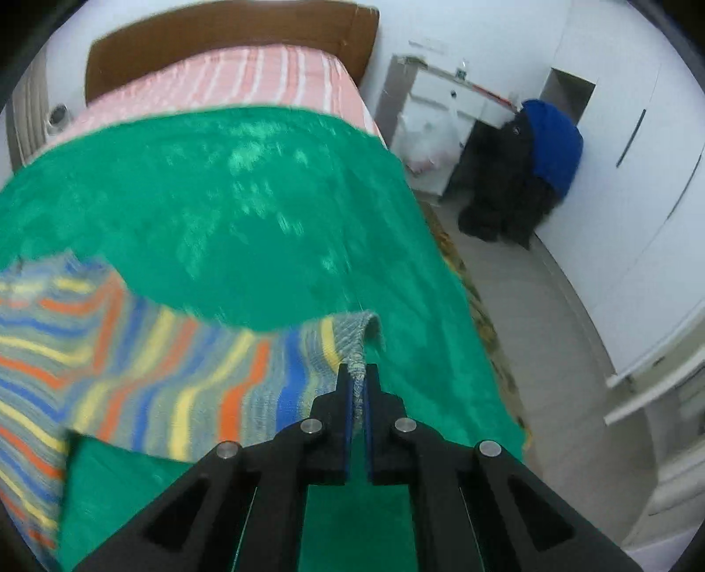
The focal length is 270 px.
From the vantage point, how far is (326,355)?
0.494 feet

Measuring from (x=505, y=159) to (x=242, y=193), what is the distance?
1.333 metres

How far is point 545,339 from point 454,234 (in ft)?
2.338

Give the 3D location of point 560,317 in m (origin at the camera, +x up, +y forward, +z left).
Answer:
(-0.089, 1.173, -1.123)

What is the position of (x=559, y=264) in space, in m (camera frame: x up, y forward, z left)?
(0.228, 1.345, -1.289)

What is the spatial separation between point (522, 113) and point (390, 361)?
1.501m

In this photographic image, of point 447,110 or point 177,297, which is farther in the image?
point 447,110

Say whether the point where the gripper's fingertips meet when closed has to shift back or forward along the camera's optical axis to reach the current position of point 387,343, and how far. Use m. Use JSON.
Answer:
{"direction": "forward", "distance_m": 0.099}

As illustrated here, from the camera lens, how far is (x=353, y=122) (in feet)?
2.432

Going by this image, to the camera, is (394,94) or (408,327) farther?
(394,94)

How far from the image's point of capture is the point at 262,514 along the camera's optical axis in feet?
0.140

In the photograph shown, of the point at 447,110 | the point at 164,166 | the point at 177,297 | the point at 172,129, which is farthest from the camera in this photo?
the point at 447,110

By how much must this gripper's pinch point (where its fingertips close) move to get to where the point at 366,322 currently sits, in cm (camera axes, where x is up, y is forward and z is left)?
(2.4, 3.0, -0.6)

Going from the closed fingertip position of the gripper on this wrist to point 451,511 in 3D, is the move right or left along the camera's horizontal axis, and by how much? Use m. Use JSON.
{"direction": "right", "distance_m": 0.020}

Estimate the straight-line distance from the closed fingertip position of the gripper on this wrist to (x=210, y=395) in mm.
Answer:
86

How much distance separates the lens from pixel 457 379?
0.782 ft

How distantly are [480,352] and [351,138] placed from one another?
546 millimetres

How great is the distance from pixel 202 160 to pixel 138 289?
0.281 m

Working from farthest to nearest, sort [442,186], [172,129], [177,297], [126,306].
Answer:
[442,186]
[172,129]
[177,297]
[126,306]

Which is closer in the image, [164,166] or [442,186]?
[164,166]

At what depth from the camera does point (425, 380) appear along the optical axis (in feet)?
0.718

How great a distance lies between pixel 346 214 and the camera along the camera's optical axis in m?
0.330

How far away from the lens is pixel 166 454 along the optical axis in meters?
0.104

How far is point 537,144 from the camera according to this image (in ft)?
3.193

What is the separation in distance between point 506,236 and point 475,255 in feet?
1.267

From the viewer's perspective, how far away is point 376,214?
36.5cm

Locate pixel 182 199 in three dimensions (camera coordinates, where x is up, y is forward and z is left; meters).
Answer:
(0.134, 0.286, 0.227)
